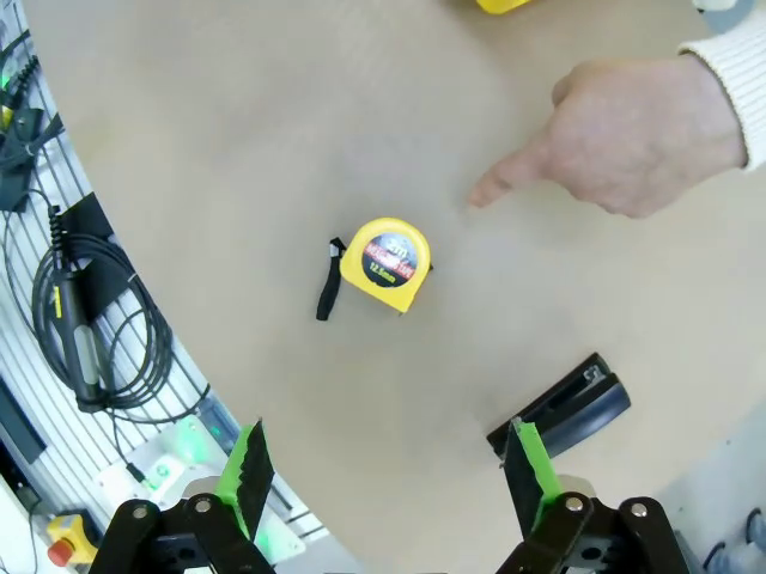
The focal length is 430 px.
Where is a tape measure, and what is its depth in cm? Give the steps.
Pixel: (387, 257)
Edge pixels: (331, 271), (430, 261)
Size in pixels = sqrt((430 - 331)^2 + (271 - 261)^2) = 100 px
Physical size ≈ 7.4 cm
Distance from the camera = focal length * physical size / size in pixels = 430 * 7.4 / 100 = 31.8 cm
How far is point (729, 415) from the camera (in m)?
0.352
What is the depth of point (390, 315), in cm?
33.1
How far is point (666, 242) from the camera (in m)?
0.323
